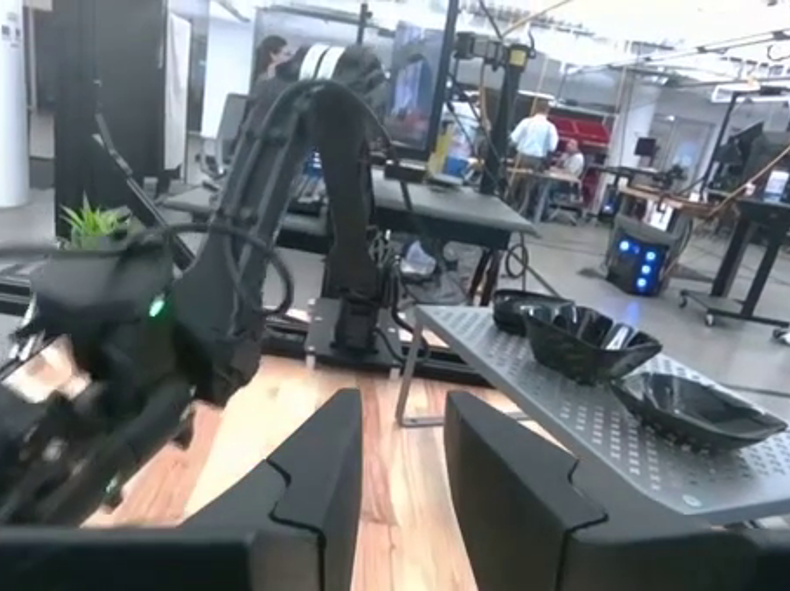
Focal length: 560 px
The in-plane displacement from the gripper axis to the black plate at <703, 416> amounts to 231 millimeters right and 145 millimeters down.
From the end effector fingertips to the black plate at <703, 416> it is 361 millimeters.
